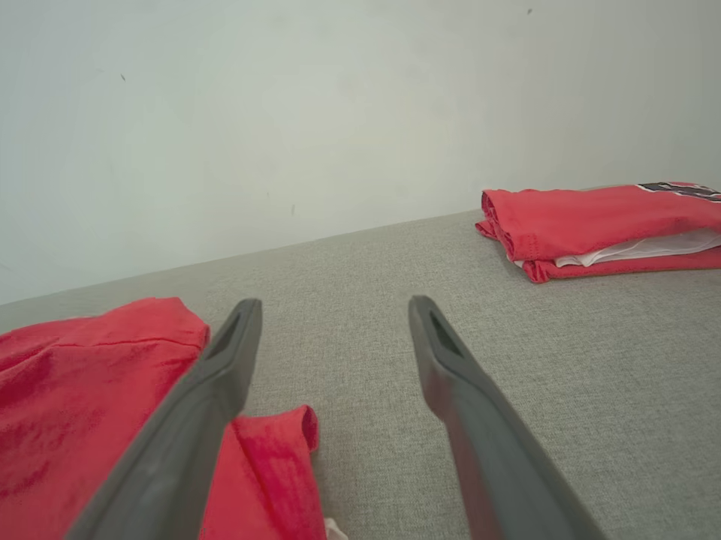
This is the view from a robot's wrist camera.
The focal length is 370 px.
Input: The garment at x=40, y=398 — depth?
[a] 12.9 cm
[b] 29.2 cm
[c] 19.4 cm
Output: c
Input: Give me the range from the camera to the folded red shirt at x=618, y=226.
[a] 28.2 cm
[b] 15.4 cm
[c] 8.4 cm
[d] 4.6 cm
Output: a
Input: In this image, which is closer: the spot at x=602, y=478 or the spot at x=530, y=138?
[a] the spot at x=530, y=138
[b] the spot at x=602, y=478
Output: b
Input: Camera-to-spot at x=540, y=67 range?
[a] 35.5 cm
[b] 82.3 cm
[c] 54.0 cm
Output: c
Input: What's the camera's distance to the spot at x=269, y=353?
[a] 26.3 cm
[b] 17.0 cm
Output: a
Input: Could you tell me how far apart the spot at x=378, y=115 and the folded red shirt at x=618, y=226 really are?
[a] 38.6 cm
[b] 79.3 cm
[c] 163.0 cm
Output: a
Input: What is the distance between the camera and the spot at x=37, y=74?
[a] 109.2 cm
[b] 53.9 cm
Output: b
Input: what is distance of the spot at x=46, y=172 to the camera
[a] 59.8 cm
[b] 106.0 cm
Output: a
